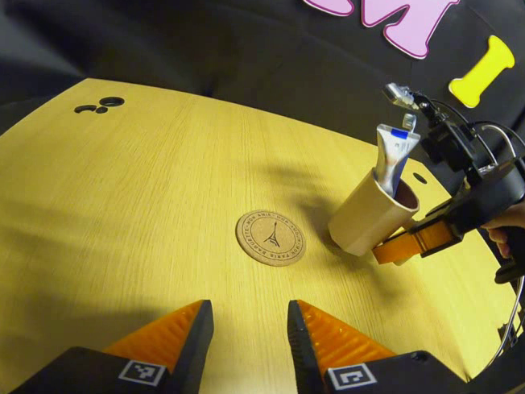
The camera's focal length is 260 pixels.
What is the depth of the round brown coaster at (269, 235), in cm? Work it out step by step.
Actual size ≈ 9.0 cm
Edges: (237, 221), (302, 254)
Apparent size = √((302 - 237)² + (254 - 221)²) = 73 px
Depth = focal length × actual size / apparent size = 260 × 9.0 / 73 = 32.1 cm
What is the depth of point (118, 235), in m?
0.236
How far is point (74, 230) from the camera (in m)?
0.218
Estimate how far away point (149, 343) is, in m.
0.090
